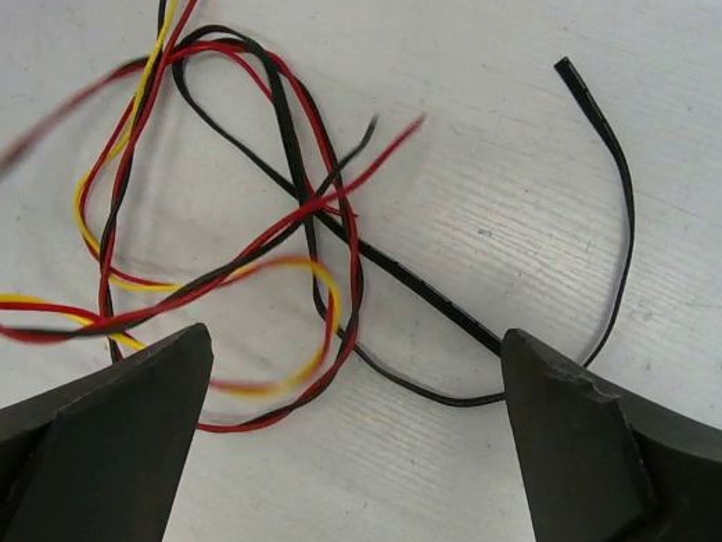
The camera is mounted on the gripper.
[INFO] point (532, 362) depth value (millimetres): 122
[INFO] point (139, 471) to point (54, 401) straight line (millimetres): 24
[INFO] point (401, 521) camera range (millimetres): 268
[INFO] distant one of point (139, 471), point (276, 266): point (276, 266)
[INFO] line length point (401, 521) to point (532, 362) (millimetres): 181
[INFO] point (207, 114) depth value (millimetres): 296
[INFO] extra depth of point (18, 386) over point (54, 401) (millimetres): 231
